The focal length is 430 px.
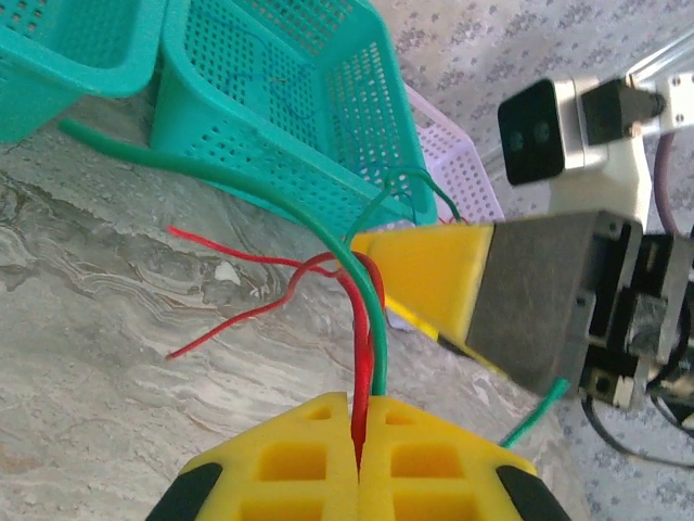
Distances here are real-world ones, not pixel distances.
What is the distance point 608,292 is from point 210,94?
0.217m

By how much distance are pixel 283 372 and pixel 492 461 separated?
0.274 meters

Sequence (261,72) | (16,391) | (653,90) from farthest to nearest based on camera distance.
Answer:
(261,72)
(16,391)
(653,90)

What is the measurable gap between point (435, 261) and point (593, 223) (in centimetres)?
4.9

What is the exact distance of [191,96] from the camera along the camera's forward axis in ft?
0.818

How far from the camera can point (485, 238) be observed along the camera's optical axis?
0.393ft

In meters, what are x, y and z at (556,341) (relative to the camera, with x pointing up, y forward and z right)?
(-0.024, 0.126, 0.061)

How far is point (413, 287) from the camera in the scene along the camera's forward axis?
12.8 cm

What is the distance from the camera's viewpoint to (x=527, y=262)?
0.404 feet

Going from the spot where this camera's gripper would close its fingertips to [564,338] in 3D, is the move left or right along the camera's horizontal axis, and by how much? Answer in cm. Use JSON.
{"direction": "right", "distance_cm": 6.3}

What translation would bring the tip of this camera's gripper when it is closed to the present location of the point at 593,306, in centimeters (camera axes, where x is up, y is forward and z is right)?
(2.1, 4.1, 7.5)

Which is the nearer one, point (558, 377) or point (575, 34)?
point (558, 377)

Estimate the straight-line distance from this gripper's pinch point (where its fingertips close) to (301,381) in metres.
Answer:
0.249

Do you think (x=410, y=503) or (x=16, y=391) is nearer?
(x=410, y=503)

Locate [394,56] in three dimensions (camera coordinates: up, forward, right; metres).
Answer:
(0.248, 0.515, 0.051)

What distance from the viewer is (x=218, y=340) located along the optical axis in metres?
0.294

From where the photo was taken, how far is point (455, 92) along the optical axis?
29.46 inches

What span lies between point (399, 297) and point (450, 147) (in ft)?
2.038

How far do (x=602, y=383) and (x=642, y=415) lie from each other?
2.172 ft

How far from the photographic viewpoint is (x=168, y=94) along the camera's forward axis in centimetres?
26.5

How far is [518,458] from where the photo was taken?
0.213ft

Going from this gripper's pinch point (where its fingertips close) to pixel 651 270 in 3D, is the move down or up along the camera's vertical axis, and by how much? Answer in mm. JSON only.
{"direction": "up", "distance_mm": 32}

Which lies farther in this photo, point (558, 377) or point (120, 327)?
point (120, 327)

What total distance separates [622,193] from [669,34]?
0.784 metres

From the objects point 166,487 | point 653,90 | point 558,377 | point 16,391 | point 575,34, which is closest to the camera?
point 558,377

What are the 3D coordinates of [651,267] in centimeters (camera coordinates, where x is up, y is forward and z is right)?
(-0.2, 13.8, 9.8)

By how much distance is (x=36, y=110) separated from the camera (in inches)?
8.42
